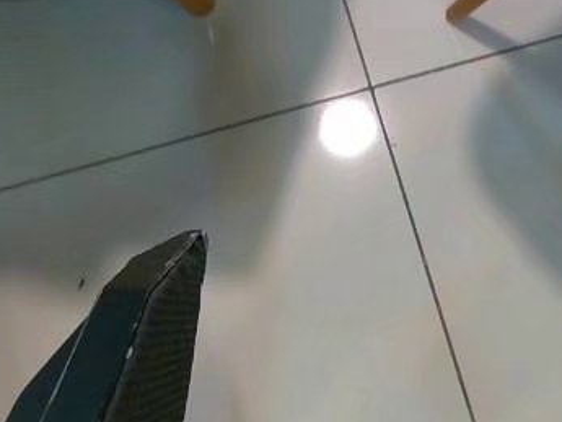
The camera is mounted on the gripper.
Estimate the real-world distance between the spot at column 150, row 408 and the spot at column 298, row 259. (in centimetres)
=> A string stretched from the spot at column 150, row 408 to the spot at column 298, row 259 would measure 73.1 cm.
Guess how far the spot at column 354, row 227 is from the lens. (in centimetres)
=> From where the picture was taken, the spot at column 354, row 227 is about 81.4 cm away.
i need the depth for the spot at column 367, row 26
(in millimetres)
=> From where the picture was taken, the spot at column 367, row 26 is about 867 mm away.
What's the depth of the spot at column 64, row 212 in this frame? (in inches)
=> The distance from the camera to the spot at column 64, row 212 is 34.5 in.
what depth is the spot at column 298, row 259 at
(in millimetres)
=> The spot at column 298, row 259 lies at roughly 813 mm from the camera.
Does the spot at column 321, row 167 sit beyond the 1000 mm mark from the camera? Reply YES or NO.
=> NO
